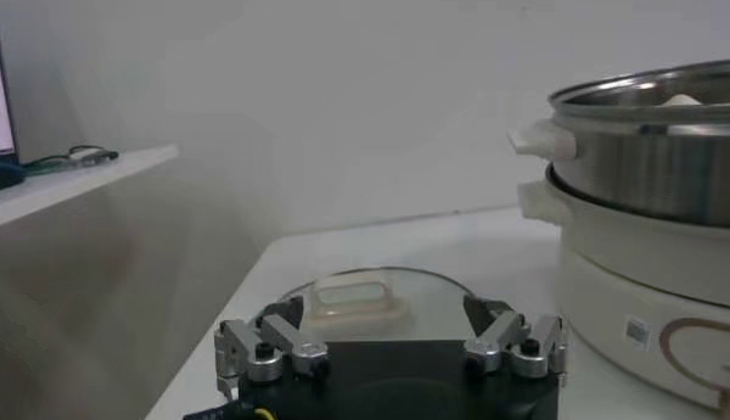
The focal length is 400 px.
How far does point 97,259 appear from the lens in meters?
0.822

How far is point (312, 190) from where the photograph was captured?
0.741 m

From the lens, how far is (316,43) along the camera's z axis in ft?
2.155

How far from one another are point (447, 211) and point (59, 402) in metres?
1.034

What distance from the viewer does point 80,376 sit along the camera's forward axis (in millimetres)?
930

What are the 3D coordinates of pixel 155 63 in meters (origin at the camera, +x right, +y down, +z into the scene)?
(-0.364, -0.253, 0.688)

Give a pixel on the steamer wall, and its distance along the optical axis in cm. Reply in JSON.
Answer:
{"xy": [652, 164], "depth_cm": 25.8}

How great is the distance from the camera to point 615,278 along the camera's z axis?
31.3cm

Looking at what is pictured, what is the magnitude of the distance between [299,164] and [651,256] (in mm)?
562

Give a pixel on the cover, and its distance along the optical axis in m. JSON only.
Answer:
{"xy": [372, 301], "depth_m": 0.421}

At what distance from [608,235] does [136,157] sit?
582 millimetres

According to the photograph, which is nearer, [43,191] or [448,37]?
[43,191]

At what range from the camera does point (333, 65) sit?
0.666 metres

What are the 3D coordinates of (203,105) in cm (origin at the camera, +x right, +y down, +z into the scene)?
(-28.6, -18.5, 70.5)

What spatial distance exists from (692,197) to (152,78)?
0.765m

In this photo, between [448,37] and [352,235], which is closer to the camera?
[448,37]

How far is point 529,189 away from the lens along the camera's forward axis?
1.302ft

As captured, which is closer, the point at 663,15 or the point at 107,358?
the point at 663,15

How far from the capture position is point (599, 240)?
0.315 metres
